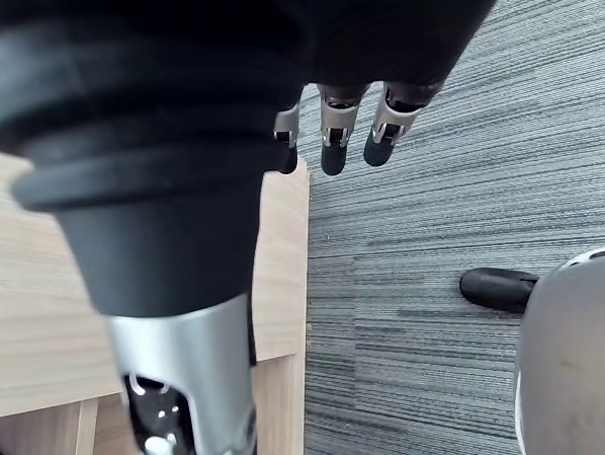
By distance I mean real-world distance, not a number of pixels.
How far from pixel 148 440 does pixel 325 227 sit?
0.68 metres

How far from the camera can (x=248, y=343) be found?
6.0 centimetres

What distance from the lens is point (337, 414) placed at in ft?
2.01

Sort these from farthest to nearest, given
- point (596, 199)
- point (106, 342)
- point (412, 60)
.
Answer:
point (596, 199)
point (106, 342)
point (412, 60)

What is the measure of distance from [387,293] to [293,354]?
9.43 inches

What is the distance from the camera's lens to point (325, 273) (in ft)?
2.31

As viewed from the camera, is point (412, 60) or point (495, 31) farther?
point (495, 31)

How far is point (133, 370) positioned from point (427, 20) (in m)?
0.09

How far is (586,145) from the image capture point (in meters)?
0.52

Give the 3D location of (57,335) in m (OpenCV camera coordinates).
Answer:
(-0.222, 0.098, 0.257)

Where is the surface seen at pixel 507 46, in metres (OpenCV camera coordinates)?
(0.391, -0.346, 0.616)

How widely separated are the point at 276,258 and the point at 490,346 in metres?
0.40

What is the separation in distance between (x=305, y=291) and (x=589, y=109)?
609 mm

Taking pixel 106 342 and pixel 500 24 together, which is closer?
pixel 106 342

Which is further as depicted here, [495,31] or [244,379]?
[495,31]

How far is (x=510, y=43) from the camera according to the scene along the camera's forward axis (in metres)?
0.61

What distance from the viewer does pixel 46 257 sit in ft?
0.85

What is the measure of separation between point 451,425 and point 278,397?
32.8cm

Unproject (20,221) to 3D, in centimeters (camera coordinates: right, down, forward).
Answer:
(-24.1, -0.5, 24.6)

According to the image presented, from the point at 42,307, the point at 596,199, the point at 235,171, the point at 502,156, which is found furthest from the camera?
the point at 502,156

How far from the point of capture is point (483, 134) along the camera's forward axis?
60.1 cm

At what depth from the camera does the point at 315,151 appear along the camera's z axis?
78.5cm

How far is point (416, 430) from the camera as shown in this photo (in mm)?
540
